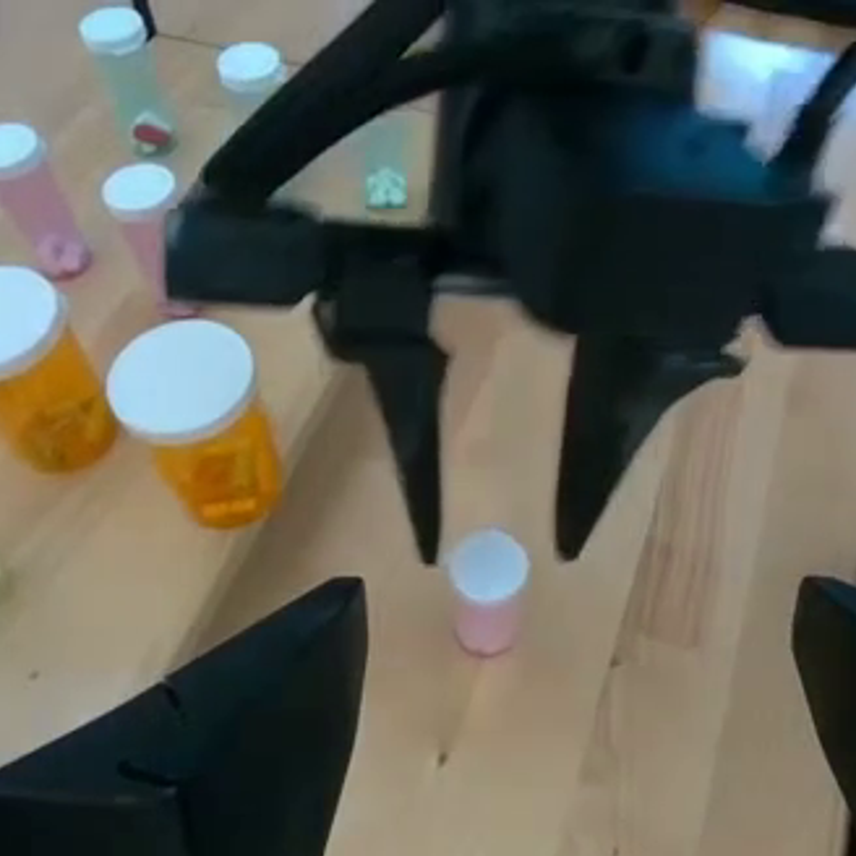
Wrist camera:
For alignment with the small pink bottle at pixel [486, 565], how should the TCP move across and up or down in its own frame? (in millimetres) 15 left and 69 down
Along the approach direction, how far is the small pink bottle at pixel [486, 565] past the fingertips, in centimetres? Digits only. 16.2
